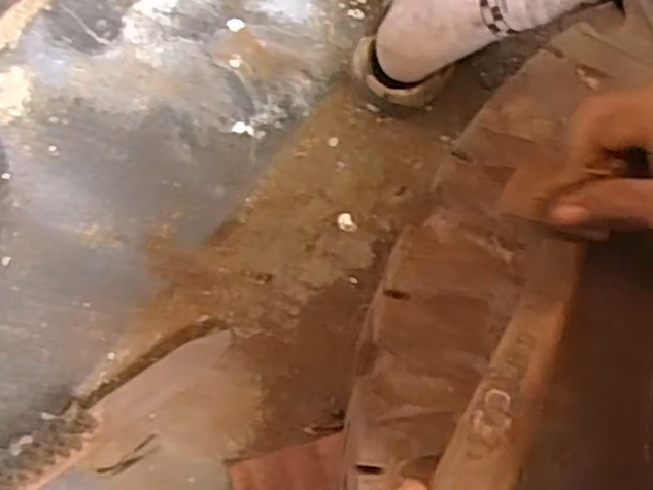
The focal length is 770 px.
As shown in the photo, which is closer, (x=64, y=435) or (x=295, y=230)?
(x=64, y=435)

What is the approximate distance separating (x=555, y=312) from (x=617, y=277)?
0.205m

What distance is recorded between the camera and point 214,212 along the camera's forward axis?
2.212 feet

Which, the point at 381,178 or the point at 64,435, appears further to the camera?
the point at 381,178

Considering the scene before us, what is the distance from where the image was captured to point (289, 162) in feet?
2.242

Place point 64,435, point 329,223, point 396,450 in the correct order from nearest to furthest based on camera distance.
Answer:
point 396,450 → point 64,435 → point 329,223

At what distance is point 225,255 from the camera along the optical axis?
2.187 ft

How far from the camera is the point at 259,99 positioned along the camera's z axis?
0.699 metres

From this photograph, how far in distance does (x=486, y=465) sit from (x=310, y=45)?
51.0 centimetres

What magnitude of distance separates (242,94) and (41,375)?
0.948 ft

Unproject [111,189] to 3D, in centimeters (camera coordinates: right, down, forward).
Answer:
(-18.4, -4.9, 68.3)

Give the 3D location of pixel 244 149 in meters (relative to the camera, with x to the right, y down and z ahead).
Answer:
(-0.072, -0.085, 0.687)

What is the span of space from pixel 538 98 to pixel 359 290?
23.9cm

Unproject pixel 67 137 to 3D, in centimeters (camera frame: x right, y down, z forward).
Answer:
(-22.8, -9.6, 70.0)

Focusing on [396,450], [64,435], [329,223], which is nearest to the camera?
[396,450]

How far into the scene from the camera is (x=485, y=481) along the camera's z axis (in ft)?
0.895

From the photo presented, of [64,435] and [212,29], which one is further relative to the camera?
[212,29]

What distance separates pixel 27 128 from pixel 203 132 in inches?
6.18

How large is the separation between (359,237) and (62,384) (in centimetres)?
26.7

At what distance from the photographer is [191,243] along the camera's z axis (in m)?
0.669

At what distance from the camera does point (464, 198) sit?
47.2 cm

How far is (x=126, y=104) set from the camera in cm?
70.6

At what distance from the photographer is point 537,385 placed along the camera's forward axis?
1.062 feet
